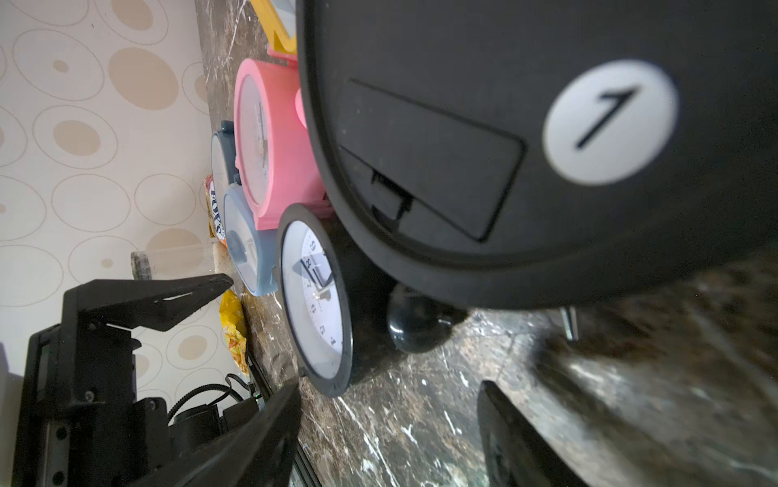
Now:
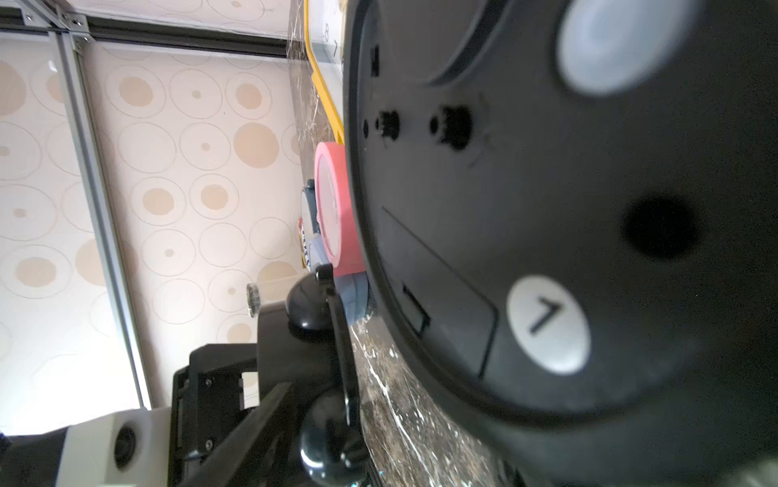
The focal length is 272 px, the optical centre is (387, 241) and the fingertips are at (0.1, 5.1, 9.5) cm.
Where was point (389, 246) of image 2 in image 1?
[356, 130]
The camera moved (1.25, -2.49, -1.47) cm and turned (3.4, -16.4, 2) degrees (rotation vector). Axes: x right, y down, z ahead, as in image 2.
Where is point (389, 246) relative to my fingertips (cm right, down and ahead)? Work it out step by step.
In image 1: (356, 130)
Lens distortion: small
With the camera's turn undone = (356, 130) rotated by (-3.4, 16.4, -2) degrees = (431, 148)
Shift in y = 148 - 246 = -98 px
Pixels from centre = 148 - 241 = -93 px
Depth = (focal length · move down - pixels from centre · move ahead) / shift = (272 · (-2.49) - (-93) · (-1.47)) / (-98) = (-677.28 - 136.71) / (-98) = -813.99 / (-98) = 8.3 cm
Right of the camera = (x - centre x) · depth / focal length = (389 - 387) · 8.3 / 272 = 0.1 cm
Down from the camera = (y - centre y) · depth / focal length = (246 - 241) · 8.3 / 272 = 0.2 cm
Offset = (right, down, depth) - fingertips = (0.1, 0.2, 8.3) - (0.1, 5.1, 9.5) = (0.0, -4.9, -1.2) cm
Between the fingers? no
